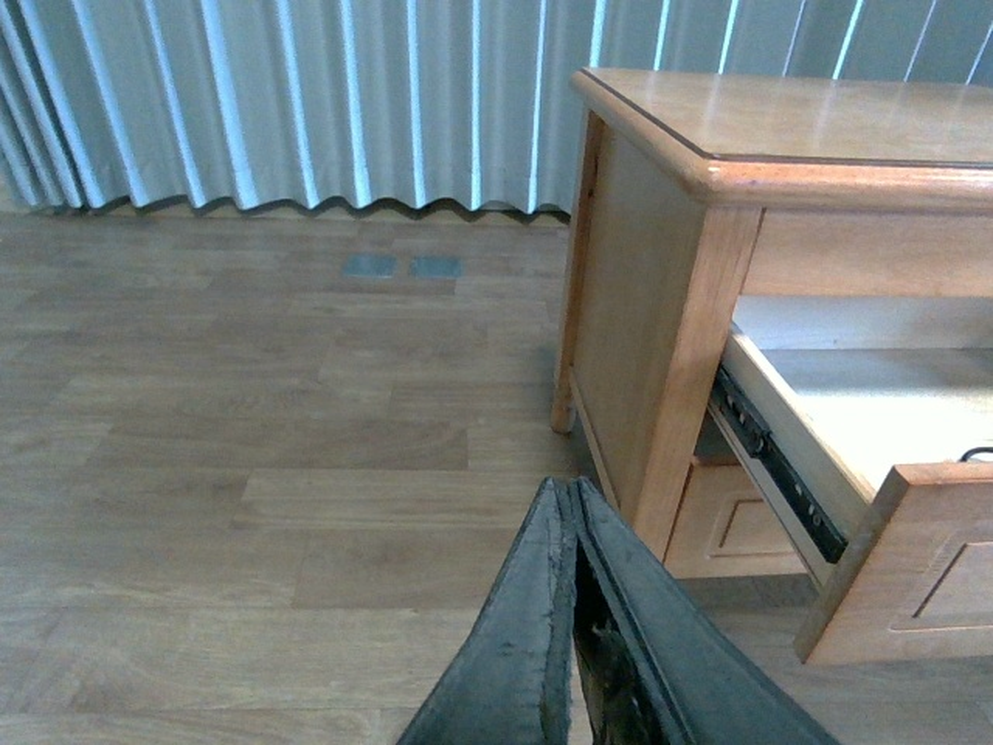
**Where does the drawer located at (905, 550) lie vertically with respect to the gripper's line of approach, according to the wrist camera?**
down: 0.152 meters

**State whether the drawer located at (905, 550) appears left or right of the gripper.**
right

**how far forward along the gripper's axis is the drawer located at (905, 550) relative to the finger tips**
0.136 meters

